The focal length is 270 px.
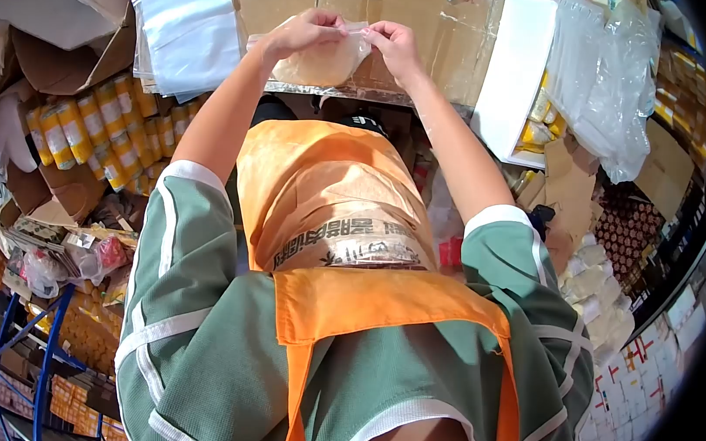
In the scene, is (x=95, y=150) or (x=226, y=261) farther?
(x=95, y=150)

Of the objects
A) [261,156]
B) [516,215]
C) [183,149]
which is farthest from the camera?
[261,156]

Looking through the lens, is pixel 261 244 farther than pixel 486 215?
Yes

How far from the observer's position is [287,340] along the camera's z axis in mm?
177

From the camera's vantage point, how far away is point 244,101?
0.29 metres

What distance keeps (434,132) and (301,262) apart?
0.27 metres

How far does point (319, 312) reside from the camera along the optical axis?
20.3 cm

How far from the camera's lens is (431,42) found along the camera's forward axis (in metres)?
0.55

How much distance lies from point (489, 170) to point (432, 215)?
24.23 inches

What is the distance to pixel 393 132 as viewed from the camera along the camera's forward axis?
1.04m

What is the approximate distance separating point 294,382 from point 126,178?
1168 millimetres

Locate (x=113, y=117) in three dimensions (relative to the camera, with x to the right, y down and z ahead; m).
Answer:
(-0.863, -0.358, 0.625)

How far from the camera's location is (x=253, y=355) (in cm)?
15.9

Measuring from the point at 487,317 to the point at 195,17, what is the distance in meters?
0.72

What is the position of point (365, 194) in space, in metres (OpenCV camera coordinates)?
(0.022, -0.044, 0.455)

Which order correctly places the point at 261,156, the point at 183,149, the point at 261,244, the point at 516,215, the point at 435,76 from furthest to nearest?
the point at 435,76 → the point at 261,156 → the point at 261,244 → the point at 516,215 → the point at 183,149

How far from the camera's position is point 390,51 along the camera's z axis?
33.8 cm

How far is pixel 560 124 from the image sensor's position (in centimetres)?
55.7

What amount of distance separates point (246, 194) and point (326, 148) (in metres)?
0.18

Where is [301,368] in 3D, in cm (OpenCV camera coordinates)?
(-3.1, 10.1, 15.9)

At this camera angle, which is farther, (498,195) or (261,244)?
(261,244)

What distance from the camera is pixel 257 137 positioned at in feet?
1.76

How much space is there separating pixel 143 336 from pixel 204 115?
0.835 feet
